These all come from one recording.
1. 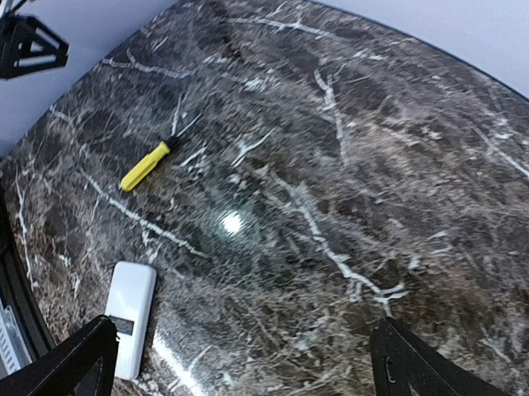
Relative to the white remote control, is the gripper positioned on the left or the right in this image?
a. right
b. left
a
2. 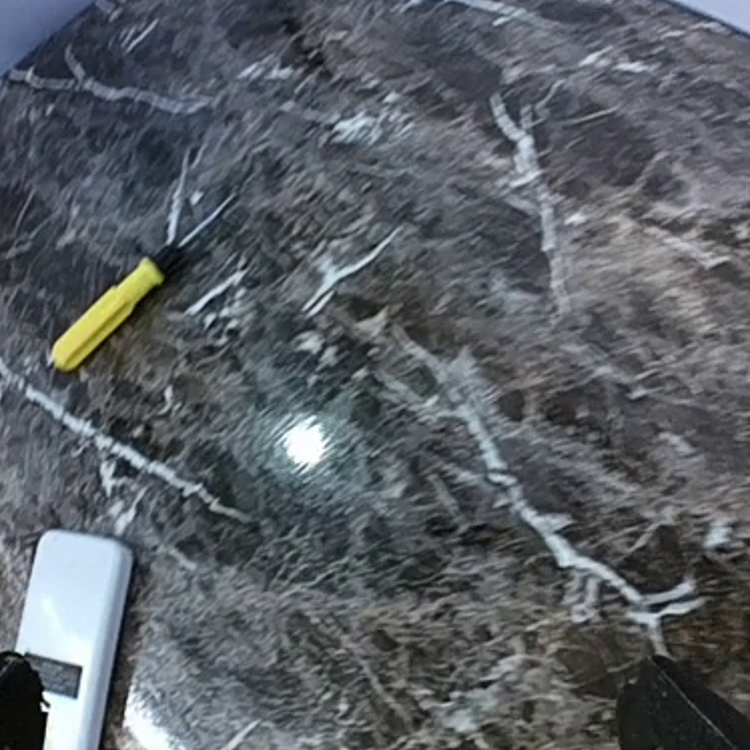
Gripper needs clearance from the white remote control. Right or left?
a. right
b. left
a
